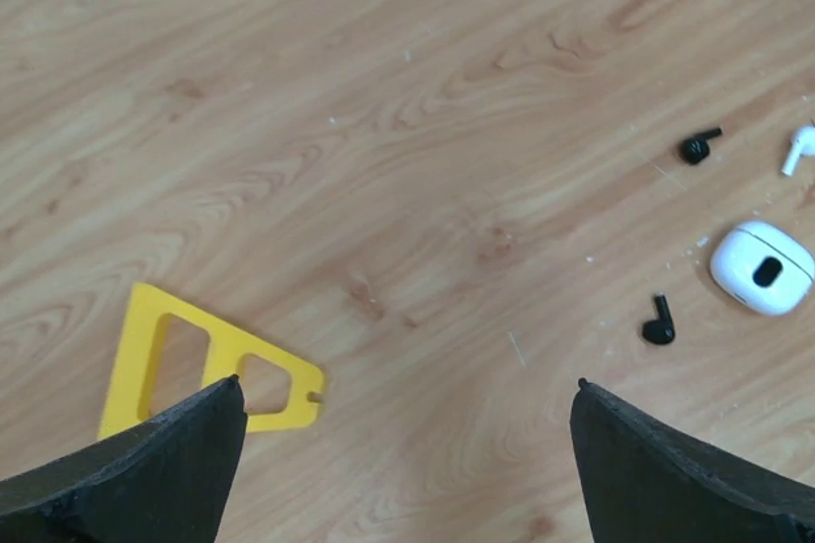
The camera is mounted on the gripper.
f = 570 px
From this photo, how wide is the white charging case located at x=762, y=265? Measure in inches. Roughly is fine.
Answer: 2 inches
